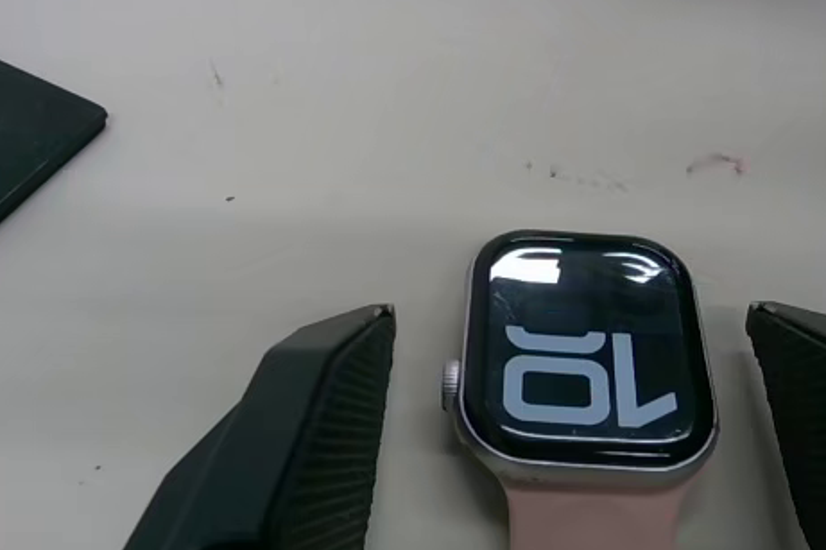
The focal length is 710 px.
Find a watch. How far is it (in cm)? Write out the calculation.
Pixel: (579, 389)
Endpoints: (477, 458), (706, 458)
Span in pixels = 706 - 477 = 229 px
Actual span ≈ 3.1 cm
Depth = focal length * actual span / span in pixels = 710 * 3.1 / 229 = 9.6 cm
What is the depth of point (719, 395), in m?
0.109
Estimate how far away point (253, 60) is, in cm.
14.5
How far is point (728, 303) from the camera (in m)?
0.118
